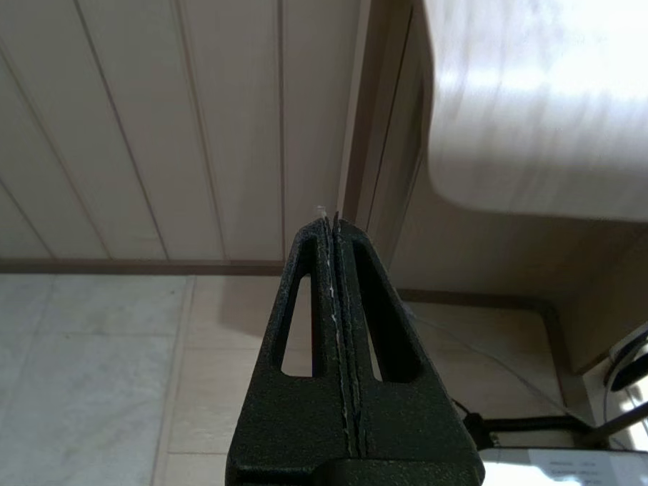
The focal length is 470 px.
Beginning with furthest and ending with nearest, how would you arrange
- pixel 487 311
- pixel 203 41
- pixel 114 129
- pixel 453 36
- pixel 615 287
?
pixel 487 311, pixel 615 287, pixel 114 129, pixel 203 41, pixel 453 36

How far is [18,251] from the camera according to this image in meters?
1.02

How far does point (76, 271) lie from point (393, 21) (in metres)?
0.89

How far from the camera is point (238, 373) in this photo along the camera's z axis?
0.92m

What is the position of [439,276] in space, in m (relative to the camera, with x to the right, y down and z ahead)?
(0.240, 0.072, 0.997)

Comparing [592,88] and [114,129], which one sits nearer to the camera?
[592,88]

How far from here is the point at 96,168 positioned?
800 mm

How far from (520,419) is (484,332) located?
0.608ft

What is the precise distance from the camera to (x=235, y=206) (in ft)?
2.88

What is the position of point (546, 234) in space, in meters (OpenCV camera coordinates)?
(0.397, -0.015, 0.863)

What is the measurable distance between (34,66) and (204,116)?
0.817 ft

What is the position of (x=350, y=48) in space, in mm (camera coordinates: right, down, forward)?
(33, -254, 616)

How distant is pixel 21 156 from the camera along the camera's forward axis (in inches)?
30.67

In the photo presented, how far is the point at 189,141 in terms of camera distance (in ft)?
2.44

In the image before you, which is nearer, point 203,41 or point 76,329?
point 203,41

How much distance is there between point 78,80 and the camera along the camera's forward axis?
657mm

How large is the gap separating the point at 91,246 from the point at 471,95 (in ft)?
3.18

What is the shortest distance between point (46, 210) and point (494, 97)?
926 millimetres

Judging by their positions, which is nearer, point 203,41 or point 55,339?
point 203,41

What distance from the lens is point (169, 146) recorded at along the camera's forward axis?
75.3 cm

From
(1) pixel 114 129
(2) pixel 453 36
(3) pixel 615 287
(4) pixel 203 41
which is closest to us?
(2) pixel 453 36

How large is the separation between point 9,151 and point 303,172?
51.6 cm

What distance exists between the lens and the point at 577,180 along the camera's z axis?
255 millimetres
